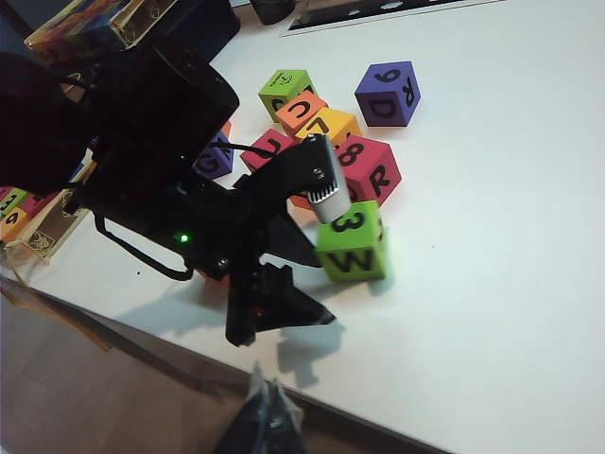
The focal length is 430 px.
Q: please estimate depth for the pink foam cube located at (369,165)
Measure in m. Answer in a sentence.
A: The pink foam cube located at (369,165) appears at a camera distance of 0.399 m.
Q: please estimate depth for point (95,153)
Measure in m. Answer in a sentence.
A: Point (95,153) appears at a camera distance of 0.247 m.
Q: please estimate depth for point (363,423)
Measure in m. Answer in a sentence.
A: Point (363,423) appears at a camera distance of 0.327 m.
